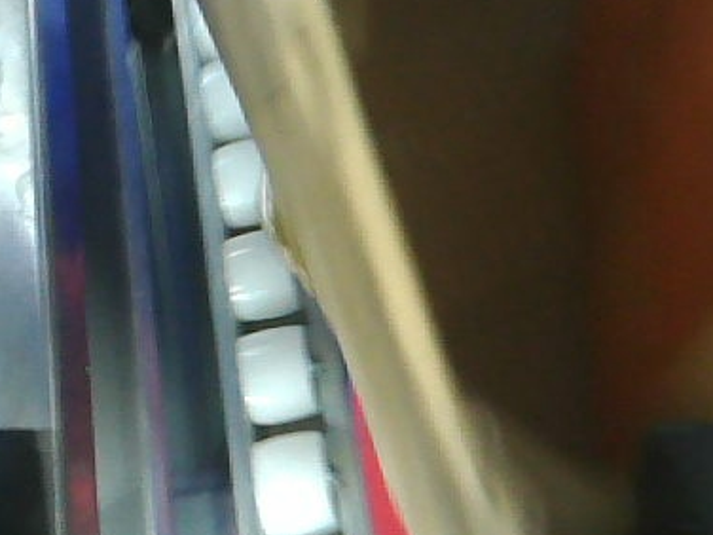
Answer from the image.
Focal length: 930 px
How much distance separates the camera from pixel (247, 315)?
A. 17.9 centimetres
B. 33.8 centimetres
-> B
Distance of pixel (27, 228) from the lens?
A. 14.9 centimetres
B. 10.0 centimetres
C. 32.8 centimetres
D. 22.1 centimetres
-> C
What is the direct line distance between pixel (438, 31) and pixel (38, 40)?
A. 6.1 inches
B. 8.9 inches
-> A
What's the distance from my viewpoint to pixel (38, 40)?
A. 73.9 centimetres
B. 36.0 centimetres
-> B
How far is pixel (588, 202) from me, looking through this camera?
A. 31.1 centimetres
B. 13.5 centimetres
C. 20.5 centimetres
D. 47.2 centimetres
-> A
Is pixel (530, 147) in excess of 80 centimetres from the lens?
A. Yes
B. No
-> B
